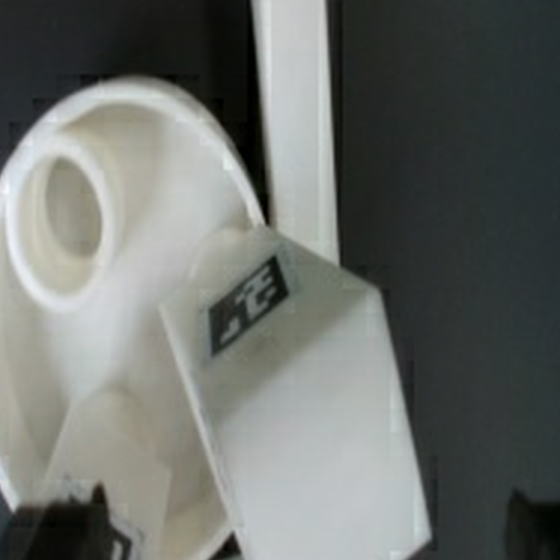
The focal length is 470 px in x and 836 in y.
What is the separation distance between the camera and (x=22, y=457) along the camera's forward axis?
0.17 m

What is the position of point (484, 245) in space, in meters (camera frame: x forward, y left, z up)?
(0.203, -0.087, 0.008)

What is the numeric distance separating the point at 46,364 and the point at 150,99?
0.240ft

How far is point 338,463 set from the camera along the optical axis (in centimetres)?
9.6

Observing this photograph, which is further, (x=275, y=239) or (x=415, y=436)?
(x=415, y=436)

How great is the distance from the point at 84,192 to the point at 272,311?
0.10m

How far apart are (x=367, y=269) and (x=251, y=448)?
0.11 metres

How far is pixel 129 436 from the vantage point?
16.7 centimetres

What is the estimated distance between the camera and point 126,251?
17.3 centimetres

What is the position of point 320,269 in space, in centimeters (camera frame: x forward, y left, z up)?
(11.0, -0.9, 0.1)

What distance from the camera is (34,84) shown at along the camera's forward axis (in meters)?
0.17

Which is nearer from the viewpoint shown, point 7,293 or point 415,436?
point 7,293

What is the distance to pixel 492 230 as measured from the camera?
20.2cm

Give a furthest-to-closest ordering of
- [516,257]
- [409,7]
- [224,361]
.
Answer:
[516,257]
[409,7]
[224,361]

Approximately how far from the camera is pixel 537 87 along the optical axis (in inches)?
7.72

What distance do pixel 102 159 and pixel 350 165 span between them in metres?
0.09

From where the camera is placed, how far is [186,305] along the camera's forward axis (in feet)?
0.45

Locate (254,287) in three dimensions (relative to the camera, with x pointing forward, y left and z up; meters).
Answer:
(0.123, 0.007, -0.001)

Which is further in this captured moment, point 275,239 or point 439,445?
point 439,445

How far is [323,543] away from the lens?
0.321ft

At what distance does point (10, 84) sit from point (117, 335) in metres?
0.06

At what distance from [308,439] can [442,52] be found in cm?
13.1

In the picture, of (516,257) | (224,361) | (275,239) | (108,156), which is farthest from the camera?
(516,257)
